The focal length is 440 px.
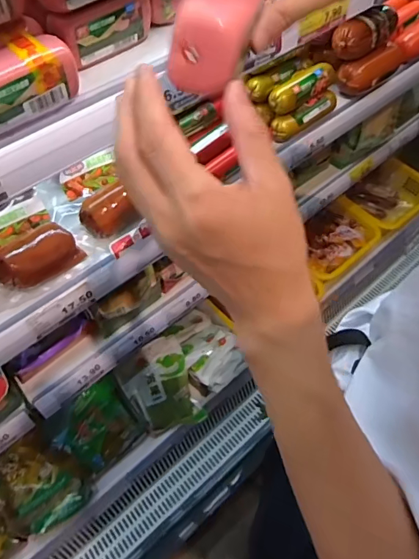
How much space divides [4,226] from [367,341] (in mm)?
459

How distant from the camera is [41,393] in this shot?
2.386 feet

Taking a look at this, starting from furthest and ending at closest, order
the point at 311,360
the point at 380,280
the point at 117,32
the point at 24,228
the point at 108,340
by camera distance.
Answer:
the point at 380,280
the point at 108,340
the point at 24,228
the point at 117,32
the point at 311,360

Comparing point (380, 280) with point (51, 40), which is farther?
point (380, 280)

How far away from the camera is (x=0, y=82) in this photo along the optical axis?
31.7 cm

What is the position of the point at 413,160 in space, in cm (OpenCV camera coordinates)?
(67.4, -39.9, 147.1)

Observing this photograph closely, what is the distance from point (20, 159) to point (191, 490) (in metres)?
0.912

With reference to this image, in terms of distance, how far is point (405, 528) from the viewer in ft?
0.951

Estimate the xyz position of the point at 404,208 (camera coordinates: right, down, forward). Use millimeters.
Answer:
(577, -214, 1330)

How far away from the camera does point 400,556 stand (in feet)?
0.921

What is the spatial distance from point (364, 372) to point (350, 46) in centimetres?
54.2

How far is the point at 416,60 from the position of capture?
32.33 inches

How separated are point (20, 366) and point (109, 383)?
0.278 meters

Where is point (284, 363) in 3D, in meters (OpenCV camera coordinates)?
(0.043, 0.048, 0.269)

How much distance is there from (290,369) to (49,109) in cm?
28.5

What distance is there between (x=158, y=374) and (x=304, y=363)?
75.6cm

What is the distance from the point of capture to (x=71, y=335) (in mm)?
743

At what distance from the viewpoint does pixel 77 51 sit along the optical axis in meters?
0.382

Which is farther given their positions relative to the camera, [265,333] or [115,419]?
[115,419]

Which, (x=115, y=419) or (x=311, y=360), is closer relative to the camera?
(x=311, y=360)

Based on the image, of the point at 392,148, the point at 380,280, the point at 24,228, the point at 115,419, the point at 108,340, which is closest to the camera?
the point at 24,228

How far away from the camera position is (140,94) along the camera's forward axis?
230 millimetres

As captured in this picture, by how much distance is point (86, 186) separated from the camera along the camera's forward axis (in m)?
0.607
